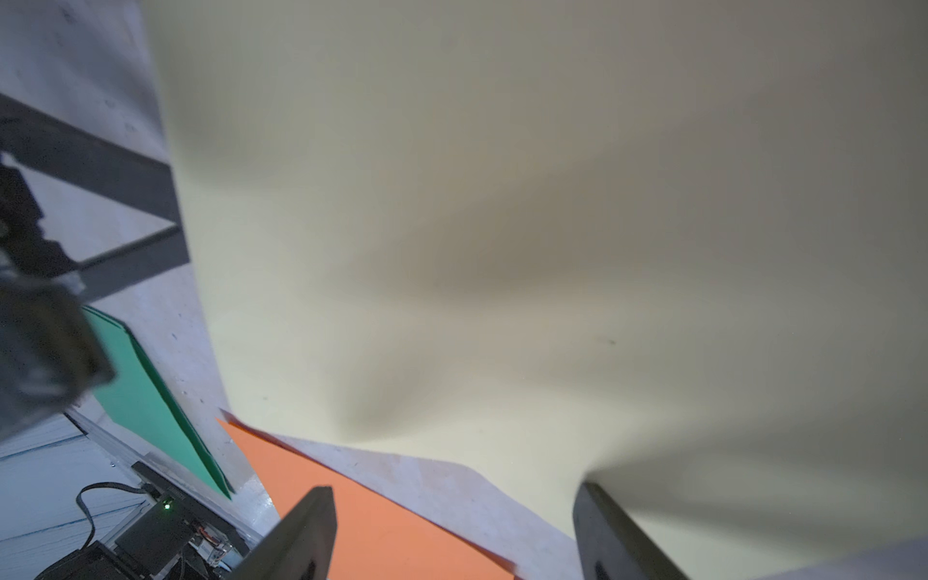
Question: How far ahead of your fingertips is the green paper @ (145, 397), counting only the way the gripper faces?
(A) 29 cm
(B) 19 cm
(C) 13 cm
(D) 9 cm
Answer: (C)

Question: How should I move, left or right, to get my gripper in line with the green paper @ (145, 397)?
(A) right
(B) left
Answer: (B)

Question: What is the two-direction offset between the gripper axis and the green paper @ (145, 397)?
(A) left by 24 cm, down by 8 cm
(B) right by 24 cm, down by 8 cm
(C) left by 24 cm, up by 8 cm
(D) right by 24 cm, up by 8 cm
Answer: (A)

